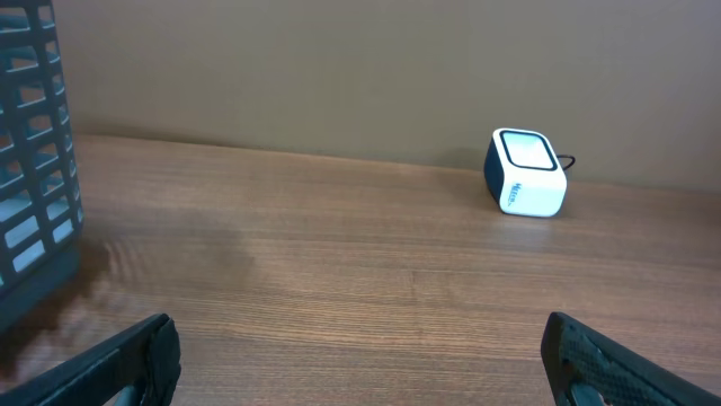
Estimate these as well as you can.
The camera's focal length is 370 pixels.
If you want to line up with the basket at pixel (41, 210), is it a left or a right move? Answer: Hmm, left.
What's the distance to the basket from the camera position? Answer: It's roughly 274 millimeters from the lens.
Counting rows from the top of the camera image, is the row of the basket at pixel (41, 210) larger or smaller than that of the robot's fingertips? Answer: The row number is smaller for the basket at pixel (41, 210).
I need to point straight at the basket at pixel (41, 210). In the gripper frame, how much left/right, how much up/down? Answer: The gripper should go 243 millimeters to the left and 53 millimeters down.
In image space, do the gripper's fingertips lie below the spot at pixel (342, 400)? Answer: No.
